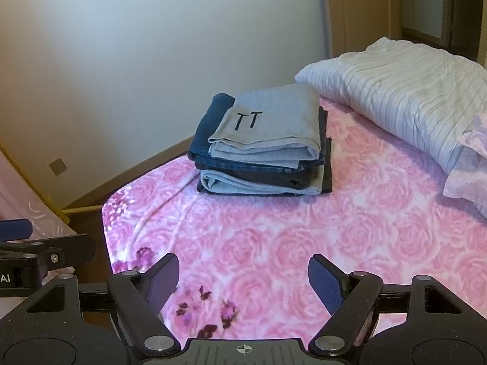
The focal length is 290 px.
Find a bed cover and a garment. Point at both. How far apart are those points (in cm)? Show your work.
Bed cover: at (385, 220), depth ≈ 55.3 cm
Garment: at (269, 125), depth ≈ 57.7 cm
Gap in the image plane ≈ 31.1 cm
Depth gap = 57.7 - 55.3 = 2.4 cm
Total distance = √(gap in the image plane² + depth gap²) = √(31.1² + 2.4²) = 31.2 cm
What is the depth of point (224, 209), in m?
0.635
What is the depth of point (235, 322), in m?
0.456
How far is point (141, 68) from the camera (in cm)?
127.2
